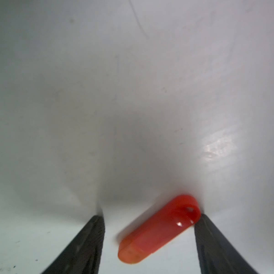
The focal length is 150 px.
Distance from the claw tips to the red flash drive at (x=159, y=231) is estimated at 0.7 centimeters.
